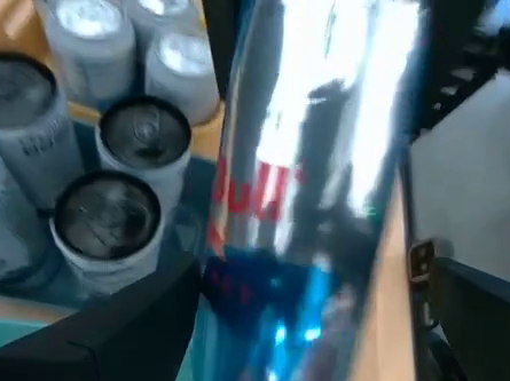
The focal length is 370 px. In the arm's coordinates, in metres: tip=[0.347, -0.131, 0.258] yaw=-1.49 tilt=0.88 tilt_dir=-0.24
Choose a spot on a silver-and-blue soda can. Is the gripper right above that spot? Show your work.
Silver-and-blue soda can: at (328, 61)
Spot straight below the gripper: (321, 274)
Gap right in the picture ≈ -0.019 m
Gap up in the picture ≈ 0.032 m
Picture right, in the arm's axes = (cos(yaw), sin(yaw)) = (cos(-1.49), sin(-1.49)) = (0.081, -0.997)
Picture up, in the arm's axes = (-sin(yaw), cos(yaw)) = (0.997, 0.081)
Move = gap right * picture right + gap up * picture up = -0.019 * (0.081, -0.997) + 0.032 * (0.997, 0.081) = (0.030, 0.022) m
Goal = tip + move = (0.347, -0.131) + (0.030, 0.022) = (0.377, -0.109) m
Length of the move = sqrt(0.030^2 + 0.022^2) = 0.037 m
Lined up (within 0.02 m)? 0.037 >= 0.02, so no
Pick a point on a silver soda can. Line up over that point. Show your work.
Silver soda can: at (142, 129)
Spot straight below the gripper: (321, 274)
Gap right in the picture ≈ -0.067 m
Gap up in the picture ≈ 0.115 m
Picture right, in the arm's axes = (cos(yaw), sin(yaw)) = (cos(-1.49), sin(-1.49)) = (0.081, -0.997)
Picture up, in the arm's axes = (-sin(yaw), cos(yaw)) = (0.997, 0.081)
Move = gap right * picture right + gap up * picture up = -0.067 * (0.081, -0.997) + 0.115 * (0.997, 0.081) = (0.109, 0.076) m
Goal = tip + move = (0.347, -0.131) + (0.109, 0.076) = (0.456, -0.055) m
Length of the move = sqrt(0.109^2 + 0.076^2) = 0.133 m
Lined up before the move (within 0.02 m)? 0.133 >= 0.02, so no
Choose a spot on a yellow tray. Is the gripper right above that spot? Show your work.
Yellow tray: at (13, 32)
Spot straight below the gripper: (321, 274)
Gap right in the picture ≈ -0.198 m
Gap up in the picture ≈ 0.258 m
Picture right, in the arm's axes = (cos(yaw), sin(yaw)) = (cos(-1.49), sin(-1.49)) = (0.081, -0.997)
Picture up, in the arm's axes = (-sin(yaw), cos(yaw)) = (0.997, 0.081)
Move = gap right * picture right + gap up * picture up = -0.198 * (0.081, -0.997) + 0.258 * (0.997, 0.081) = (0.241, 0.218) m
Goal = tip + move = (0.347, -0.131) + (0.241, 0.218) = (0.588, 0.087) m
Length of the move = sqrt(0.241^2 + 0.218^2) = 0.325 m
Lined up (within 0.02 m)? 0.325 >= 0.02, so no
